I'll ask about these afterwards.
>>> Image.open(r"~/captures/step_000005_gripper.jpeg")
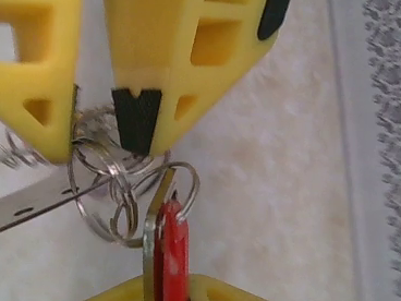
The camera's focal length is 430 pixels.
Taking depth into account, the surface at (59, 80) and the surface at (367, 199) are 25.1 inches apart.
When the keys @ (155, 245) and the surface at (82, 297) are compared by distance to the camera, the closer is the keys @ (155, 245).
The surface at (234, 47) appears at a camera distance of 3.6 inches.
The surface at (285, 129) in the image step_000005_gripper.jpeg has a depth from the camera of 22.0 inches.
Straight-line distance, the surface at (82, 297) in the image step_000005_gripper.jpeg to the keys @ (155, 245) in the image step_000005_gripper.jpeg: 12.0 inches.
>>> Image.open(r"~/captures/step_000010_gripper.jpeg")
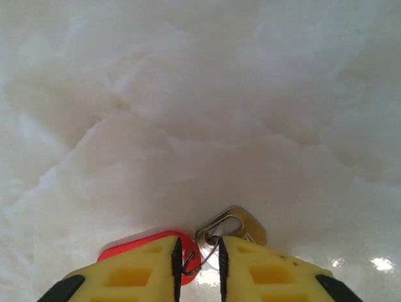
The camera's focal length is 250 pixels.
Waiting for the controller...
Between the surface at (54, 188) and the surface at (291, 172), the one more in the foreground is the surface at (291, 172).
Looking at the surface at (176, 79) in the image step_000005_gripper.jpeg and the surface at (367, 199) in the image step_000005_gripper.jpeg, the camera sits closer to the surface at (176, 79) in the image step_000005_gripper.jpeg.
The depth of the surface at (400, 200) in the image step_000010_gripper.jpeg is 3.2 inches.
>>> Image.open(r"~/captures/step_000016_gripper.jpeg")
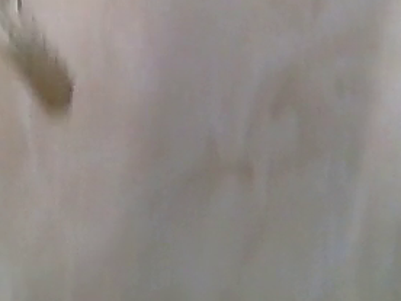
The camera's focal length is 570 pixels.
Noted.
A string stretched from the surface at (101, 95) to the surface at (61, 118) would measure 0.4 inches.
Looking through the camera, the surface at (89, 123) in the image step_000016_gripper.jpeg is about 4.8 inches away.
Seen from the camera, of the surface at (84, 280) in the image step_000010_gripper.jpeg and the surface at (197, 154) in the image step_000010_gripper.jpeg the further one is the surface at (197, 154) in the image step_000010_gripper.jpeg.
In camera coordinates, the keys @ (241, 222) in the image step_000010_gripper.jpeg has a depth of 3.7 inches.
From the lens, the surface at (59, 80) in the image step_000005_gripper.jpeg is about 2.9 inches away.
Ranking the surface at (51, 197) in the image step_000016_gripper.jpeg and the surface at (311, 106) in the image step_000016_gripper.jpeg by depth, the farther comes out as the surface at (311, 106) in the image step_000016_gripper.jpeg.
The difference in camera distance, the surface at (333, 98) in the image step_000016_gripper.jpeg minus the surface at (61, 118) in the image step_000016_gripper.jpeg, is 1.5 inches.
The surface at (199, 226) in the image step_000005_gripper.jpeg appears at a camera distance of 17.2 inches.
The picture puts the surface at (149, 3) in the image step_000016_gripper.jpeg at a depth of 4.7 inches.
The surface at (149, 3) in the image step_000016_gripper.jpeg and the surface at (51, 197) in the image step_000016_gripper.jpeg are 1.8 inches apart.
